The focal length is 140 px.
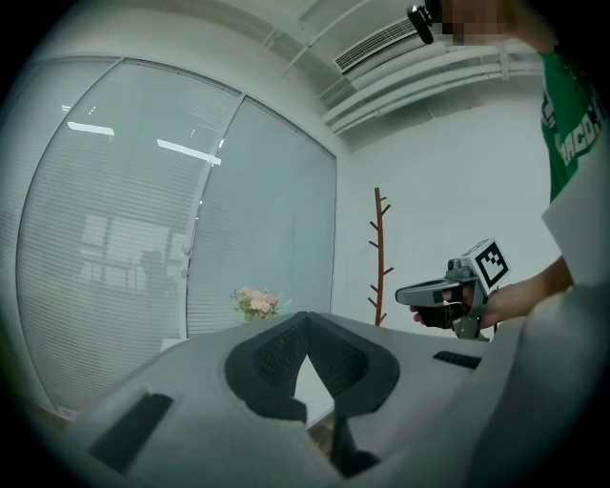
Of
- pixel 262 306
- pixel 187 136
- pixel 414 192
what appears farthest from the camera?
pixel 414 192

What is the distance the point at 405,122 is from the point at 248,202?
1.963 metres

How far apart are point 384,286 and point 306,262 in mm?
667

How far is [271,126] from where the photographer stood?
958 millimetres

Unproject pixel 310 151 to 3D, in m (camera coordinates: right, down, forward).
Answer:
(0.046, -0.865, 1.228)

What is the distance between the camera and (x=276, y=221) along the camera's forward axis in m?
0.942

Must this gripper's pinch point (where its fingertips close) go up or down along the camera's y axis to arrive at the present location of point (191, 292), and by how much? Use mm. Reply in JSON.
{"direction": "down", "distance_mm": 191}

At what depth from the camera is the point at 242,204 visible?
31.29 inches

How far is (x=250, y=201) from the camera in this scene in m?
0.827

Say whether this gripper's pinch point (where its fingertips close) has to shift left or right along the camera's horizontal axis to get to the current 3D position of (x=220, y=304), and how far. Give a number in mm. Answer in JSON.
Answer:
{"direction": "left", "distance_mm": 456}

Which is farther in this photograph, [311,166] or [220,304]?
[311,166]

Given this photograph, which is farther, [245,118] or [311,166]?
[311,166]

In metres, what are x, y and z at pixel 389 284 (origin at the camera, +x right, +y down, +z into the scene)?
(0.674, 0.340, 1.036)

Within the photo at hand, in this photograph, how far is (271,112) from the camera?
0.956m

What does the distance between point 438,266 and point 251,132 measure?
1.659 metres

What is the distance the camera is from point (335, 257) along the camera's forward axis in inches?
50.65

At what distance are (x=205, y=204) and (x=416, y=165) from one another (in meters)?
1.714

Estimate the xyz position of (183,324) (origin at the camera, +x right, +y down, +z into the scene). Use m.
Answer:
(-0.585, 0.396, 0.511)

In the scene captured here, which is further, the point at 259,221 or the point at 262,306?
the point at 259,221

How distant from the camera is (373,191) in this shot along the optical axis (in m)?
1.342

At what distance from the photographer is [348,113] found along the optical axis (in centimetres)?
137.4

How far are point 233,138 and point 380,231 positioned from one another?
1.140 m

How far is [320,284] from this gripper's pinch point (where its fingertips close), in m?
1.097

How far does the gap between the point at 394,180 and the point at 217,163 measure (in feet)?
4.815

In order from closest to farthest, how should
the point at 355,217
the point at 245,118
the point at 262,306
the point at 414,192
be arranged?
the point at 262,306
the point at 245,118
the point at 414,192
the point at 355,217

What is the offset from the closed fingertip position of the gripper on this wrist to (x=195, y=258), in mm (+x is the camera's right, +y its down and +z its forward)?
(-548, 28, 498)

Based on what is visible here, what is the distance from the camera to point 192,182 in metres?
0.599
